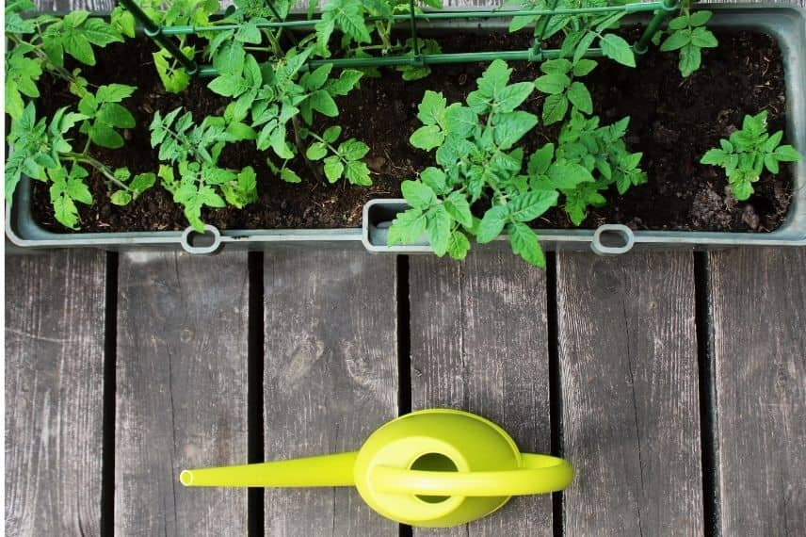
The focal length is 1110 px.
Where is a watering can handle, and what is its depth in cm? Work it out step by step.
Pixel: (477, 481)
Endpoints: (374, 483), (572, 476)
Span in pixels = √((572 − 374)² + (483 − 476)²) = 198 px
Actual span ≈ 18.5 cm
Depth = focal length × actual span / span in pixels = 1110 × 18.5 / 198 = 103.7 cm
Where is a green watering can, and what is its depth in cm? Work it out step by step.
Pixel: (413, 468)
Endpoints: (179, 477), (569, 465)
Span in pixels = √((569 − 179)² + (477 − 465)²) = 390 px
Actual span ≈ 40.1 cm
Depth = focal length × actual span / span in pixels = 1110 × 40.1 / 390 = 114.1 cm
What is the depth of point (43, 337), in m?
1.276
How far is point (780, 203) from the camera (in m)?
1.157
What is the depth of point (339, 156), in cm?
113.2
